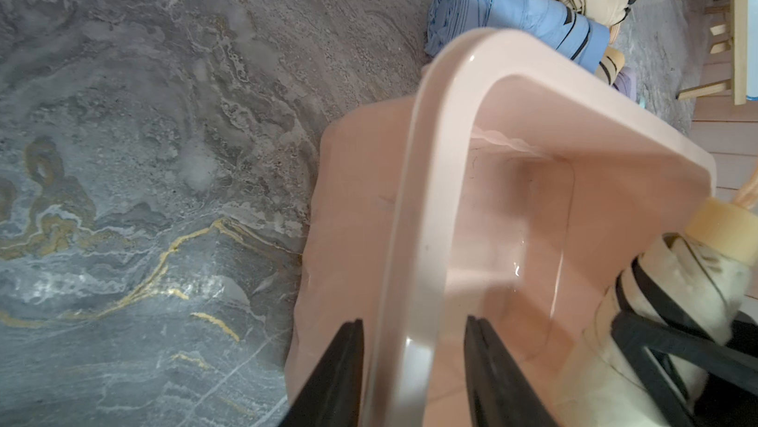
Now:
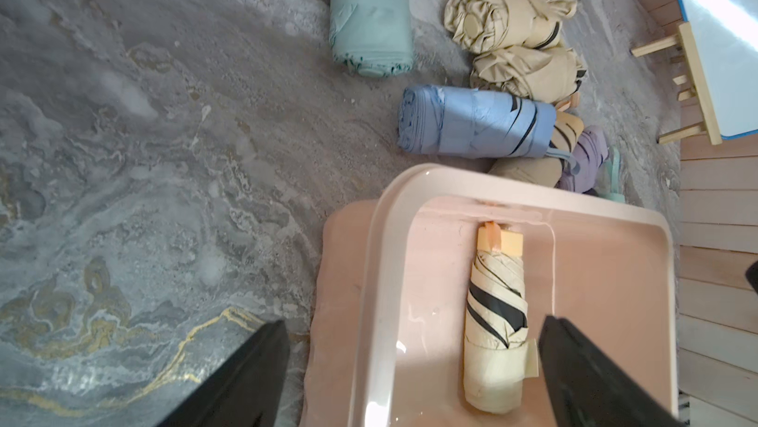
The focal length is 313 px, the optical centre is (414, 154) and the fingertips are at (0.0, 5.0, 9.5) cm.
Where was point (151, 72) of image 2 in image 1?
out of view
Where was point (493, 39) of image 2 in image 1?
out of view
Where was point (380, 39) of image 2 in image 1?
out of view
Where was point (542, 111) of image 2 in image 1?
[596, 30]
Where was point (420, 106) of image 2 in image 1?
[462, 0]
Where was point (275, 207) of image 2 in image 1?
[277, 105]
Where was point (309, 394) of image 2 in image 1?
[298, 324]
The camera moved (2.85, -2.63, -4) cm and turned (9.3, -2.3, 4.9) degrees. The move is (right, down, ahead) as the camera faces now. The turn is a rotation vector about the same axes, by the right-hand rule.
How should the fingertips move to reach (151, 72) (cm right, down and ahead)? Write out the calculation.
Same point in image 1: out of view, so can't triangulate
Depth by eye: about 19.7 cm
Right of the camera: about -16.6 cm
Down from the camera: about -4.8 cm
From the fingertips = (right, down, depth) - fingertips = (-16.6, -4.8, 19.7) - (0.0, 5.0, 9.5) = (-16.6, -9.8, 10.2) cm
If I closed now, would that point be between the fingertips? no
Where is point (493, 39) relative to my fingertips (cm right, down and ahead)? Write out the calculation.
Same point in image 1: out of view, so can't triangulate
Depth by eye: about 29.9 cm
Right of the camera: about 7.5 cm
Down from the camera: about -10.3 cm
From the fingertips = (right, down, depth) - fingertips = (7.5, -10.3, 29.9) - (0.0, 5.0, 9.5) = (7.5, -15.3, 20.4) cm
If I closed now, would that point be between the fingertips? no
